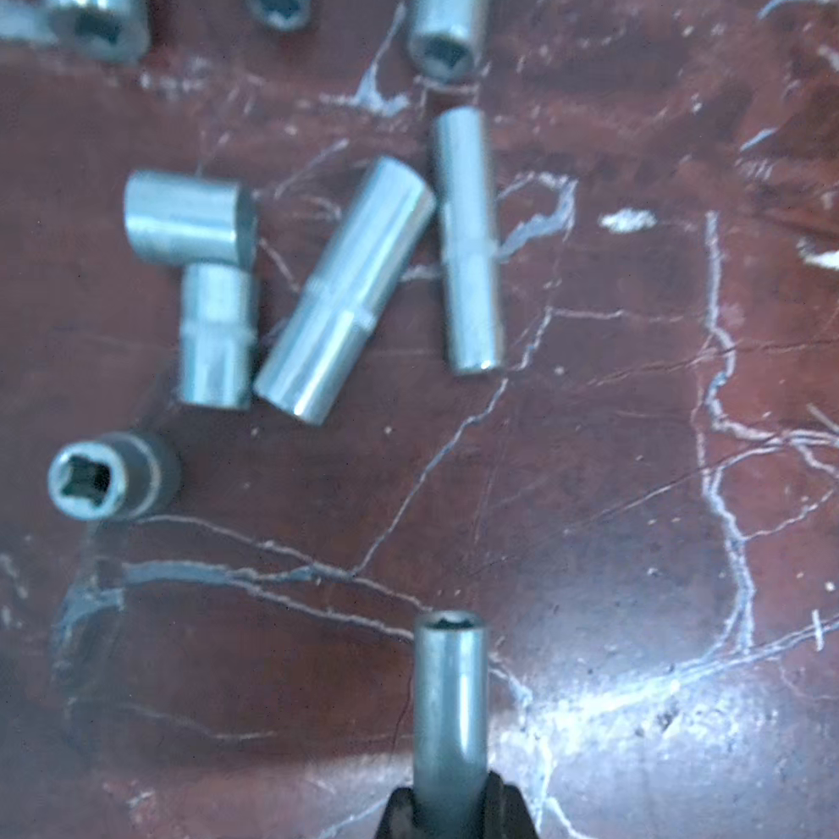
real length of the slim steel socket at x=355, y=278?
The estimate for the length of the slim steel socket at x=355, y=278 is 0.048m.

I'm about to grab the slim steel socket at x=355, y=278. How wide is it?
A gripper closing on the slim steel socket at x=355, y=278 needs an opening of about 0.014m.

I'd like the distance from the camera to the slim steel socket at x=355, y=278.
The slim steel socket at x=355, y=278 appears at a camera distance of 0.107m.

